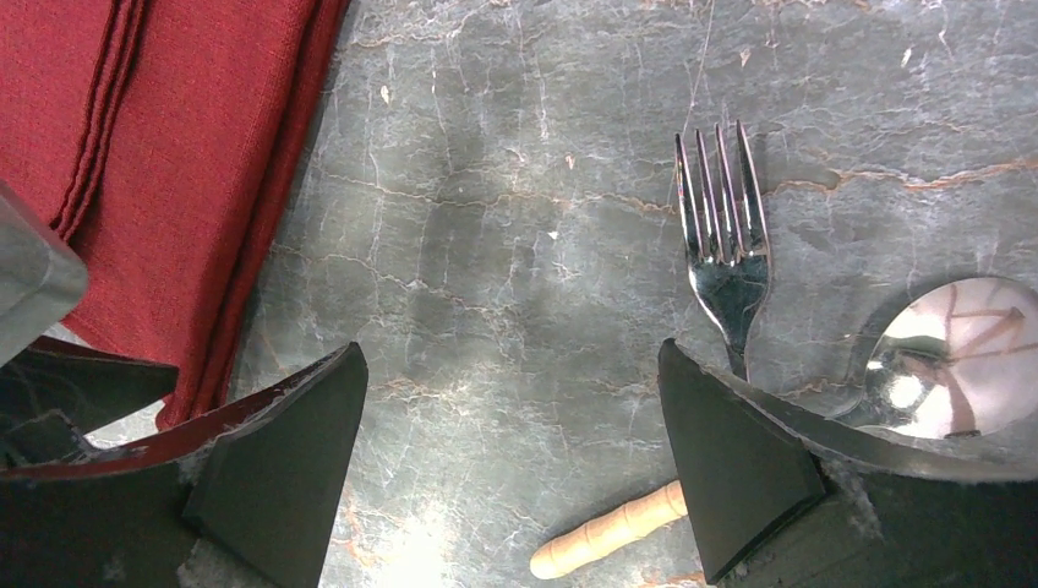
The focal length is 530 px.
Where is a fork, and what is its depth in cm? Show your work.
Location: (722, 217)
Endpoints: (687, 258), (768, 247)
Size in the image = sqrt((768 - 687)^2 + (258 - 247)^2) = 82 px
Physical size ≈ 2.3 cm
Depth = focal length * physical size / size in the image = 530 * 2.3 / 82 = 14.9 cm
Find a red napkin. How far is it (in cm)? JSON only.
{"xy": [149, 162], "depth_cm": 22.0}
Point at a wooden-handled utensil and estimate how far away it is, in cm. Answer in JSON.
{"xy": [657, 508], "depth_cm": 17.1}
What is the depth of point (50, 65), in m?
0.240
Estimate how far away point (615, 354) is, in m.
0.175
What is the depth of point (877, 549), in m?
0.060
